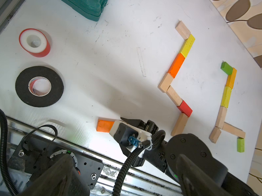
- left or right for the black tape roll at [39, 86]
Use a full sentence.
- With the gripper as reference, the black tape roll at [39, 86] sits to the left.
- Please give the three-axis offset from the jaws to the red tape roll at [34, 42]. Use a full sentence.
- From the current fingertip position, the red tape roll at [34, 42] is reached by moving 7.9 in to the left, 3.2 in up and 8.2 in forward.
- Would the gripper still be short of the black tape roll at [39, 86] after advancing 10 in in the direction it points? (yes/no)
- no
